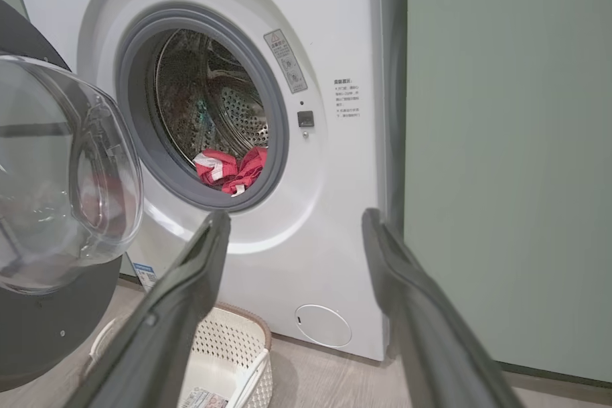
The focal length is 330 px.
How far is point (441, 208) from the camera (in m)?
0.46
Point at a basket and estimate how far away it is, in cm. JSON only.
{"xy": [230, 372], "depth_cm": 68.6}
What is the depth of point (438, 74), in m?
0.38
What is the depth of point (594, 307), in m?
0.44
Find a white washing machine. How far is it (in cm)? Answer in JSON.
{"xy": [230, 23], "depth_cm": 46.2}
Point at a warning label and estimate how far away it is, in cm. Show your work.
Location: (274, 38)
Opposite edges: (272, 31), (301, 90)
Size in the image = √((301 − 272)² + (90 − 31)²) = 66 px
Physical size ≈ 8.6 cm
Depth = focal length × physical size / size in the image = 330 × 8.6 / 66 = 43.0 cm
